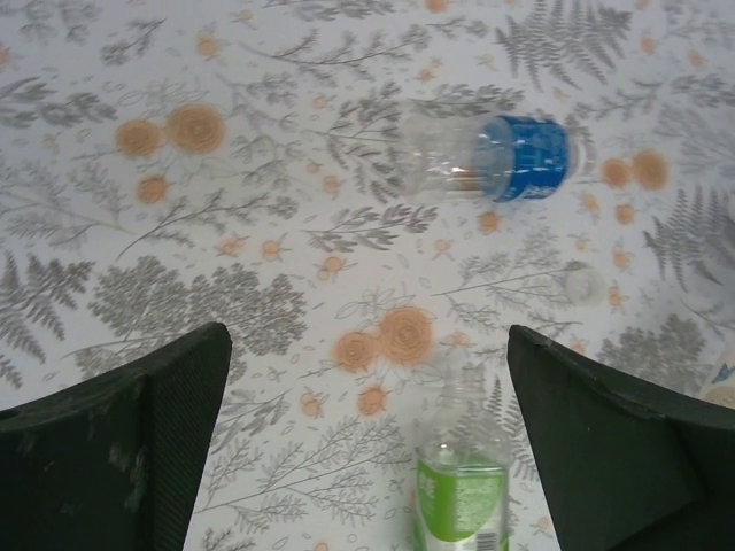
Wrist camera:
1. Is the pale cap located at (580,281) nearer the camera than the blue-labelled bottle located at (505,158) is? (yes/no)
no
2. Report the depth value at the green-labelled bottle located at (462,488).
roughly 287 mm
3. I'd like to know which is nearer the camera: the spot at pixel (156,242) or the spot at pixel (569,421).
the spot at pixel (569,421)
